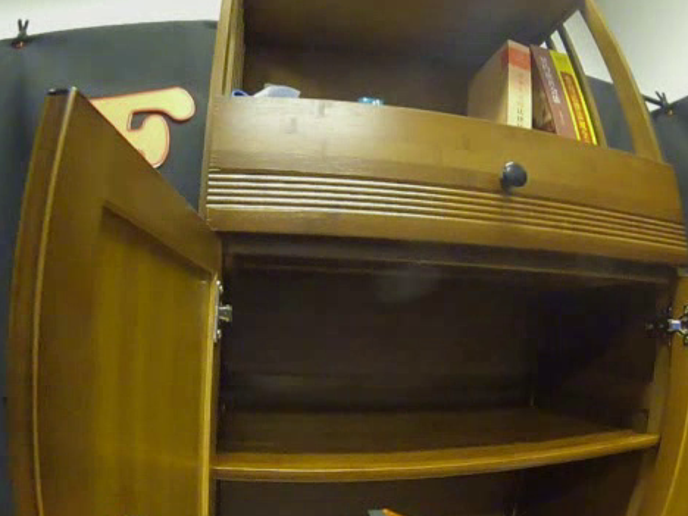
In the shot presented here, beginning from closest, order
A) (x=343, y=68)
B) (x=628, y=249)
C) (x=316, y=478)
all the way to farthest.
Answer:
1. (x=316, y=478)
2. (x=628, y=249)
3. (x=343, y=68)

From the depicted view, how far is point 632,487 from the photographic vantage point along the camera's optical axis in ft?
1.564

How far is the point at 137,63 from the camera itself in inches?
36.65

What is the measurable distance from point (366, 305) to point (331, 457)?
37.4 cm

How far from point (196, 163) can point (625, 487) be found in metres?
0.973

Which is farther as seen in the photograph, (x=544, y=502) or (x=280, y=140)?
(x=544, y=502)

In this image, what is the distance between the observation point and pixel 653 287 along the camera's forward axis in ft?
1.685

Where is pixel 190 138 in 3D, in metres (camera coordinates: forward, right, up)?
(0.901, -0.303, 0.285)

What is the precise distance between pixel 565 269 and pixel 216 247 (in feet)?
1.124

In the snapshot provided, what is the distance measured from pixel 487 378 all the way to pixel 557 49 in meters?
0.704

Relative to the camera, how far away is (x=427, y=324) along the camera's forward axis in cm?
76.7

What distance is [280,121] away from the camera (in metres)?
0.414

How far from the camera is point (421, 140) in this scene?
0.436 m

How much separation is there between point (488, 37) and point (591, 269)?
625 millimetres

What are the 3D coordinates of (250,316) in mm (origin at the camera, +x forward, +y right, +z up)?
(729, -147, -106)

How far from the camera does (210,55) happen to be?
975 millimetres

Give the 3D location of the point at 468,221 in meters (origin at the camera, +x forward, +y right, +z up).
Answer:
(0.423, 0.115, 0.040)

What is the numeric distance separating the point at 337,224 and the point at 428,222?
0.272 ft

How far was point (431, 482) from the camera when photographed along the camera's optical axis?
0.764 meters

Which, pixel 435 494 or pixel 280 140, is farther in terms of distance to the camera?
pixel 435 494

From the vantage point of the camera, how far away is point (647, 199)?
0.480 m

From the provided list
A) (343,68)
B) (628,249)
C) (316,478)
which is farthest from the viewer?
(343,68)

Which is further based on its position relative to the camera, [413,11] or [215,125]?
[413,11]
